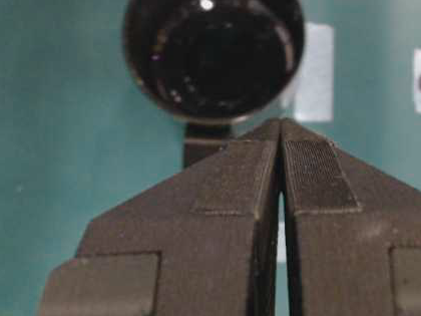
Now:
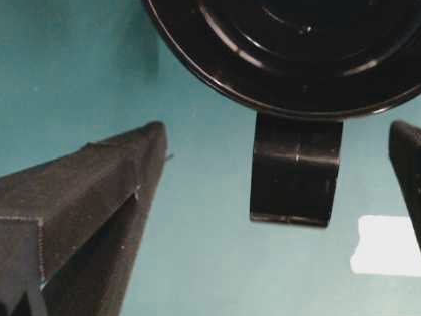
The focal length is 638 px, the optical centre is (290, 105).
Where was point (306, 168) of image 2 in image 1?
[210, 147]
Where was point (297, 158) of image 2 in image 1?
[205, 142]
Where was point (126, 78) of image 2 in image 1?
[116, 143]
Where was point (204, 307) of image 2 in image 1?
hidden
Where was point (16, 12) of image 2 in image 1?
[51, 105]
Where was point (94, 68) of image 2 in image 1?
[96, 137]
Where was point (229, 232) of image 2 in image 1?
hidden
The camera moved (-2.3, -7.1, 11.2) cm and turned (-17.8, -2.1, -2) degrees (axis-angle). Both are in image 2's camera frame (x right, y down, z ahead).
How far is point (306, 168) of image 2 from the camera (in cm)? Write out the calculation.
Same point in image 1: (210, 147)
Lens distortion: small
Corrected for the turn = (210, 147) rotated by (17.8, 2.1, 2) degrees = (234, -57)
Shift in y = -57 − 168 = -225 px
Pixels from centre = -57 − 105 = -162 px
Depth = (focal length × move down − pixels from centre × move ahead) / shift = (638 × (-7.1) − (-162) × 11.2) / (-225) = (-4529.8 − (-1814.4)) / (-225) = -2715.4 / (-225) = 12.1 cm
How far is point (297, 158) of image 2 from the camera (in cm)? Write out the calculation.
Same point in image 1: (205, 142)
Lens distortion: small
Corrected for the turn = (205, 142) rotated by (17.8, 2.1, 2) degrees = (229, -62)
Shift in y = -62 − 158 = -220 px
Pixels from centre = -62 − 105 = -167 px
Depth = (focal length × move down − pixels from centre × move ahead) / shift = (638 × (-7.1) − (-167) × 11.2) / (-220) = (-4529.8 − (-1870.4)) / (-220) = -2659.4 / (-220) = 12.1 cm
